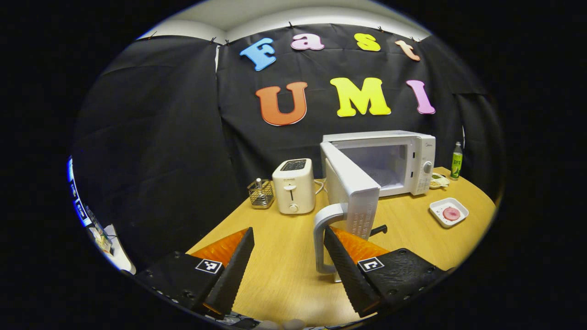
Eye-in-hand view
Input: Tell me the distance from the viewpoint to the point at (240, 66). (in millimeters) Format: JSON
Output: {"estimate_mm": 717}
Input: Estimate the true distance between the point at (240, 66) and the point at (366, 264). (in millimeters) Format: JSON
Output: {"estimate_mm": 1125}
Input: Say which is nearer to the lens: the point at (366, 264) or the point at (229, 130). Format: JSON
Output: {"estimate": "point at (366, 264)"}
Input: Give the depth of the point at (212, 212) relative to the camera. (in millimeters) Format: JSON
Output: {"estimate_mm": 747}
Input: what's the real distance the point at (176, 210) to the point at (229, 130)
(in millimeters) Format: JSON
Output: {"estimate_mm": 618}
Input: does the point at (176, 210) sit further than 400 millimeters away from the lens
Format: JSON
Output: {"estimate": true}
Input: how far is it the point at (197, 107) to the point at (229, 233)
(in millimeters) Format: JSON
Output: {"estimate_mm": 755}
